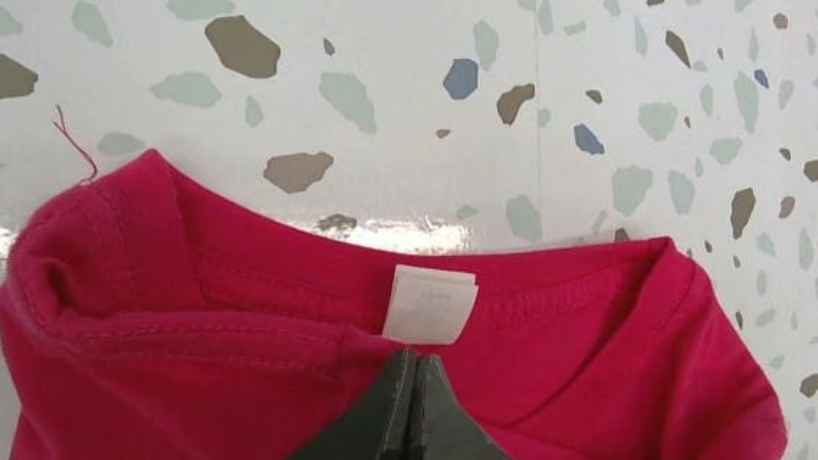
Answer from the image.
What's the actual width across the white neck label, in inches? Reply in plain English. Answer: In reality, the white neck label is 1.0 in wide.
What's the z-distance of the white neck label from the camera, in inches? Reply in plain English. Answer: From the lens, the white neck label is about 6.6 in away.
